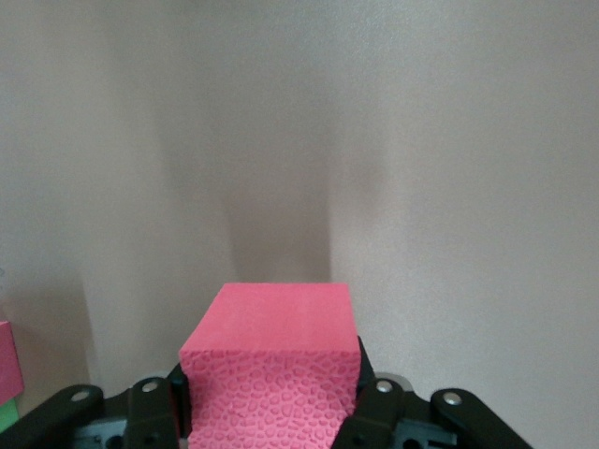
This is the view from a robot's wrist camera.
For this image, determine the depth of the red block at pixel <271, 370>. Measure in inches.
4.6

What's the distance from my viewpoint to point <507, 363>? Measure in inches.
9.6

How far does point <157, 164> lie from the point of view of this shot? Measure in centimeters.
24.9

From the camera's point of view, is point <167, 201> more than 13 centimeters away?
yes

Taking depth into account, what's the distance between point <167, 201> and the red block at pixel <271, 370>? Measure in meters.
0.172

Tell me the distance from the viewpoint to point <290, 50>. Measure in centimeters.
22.7

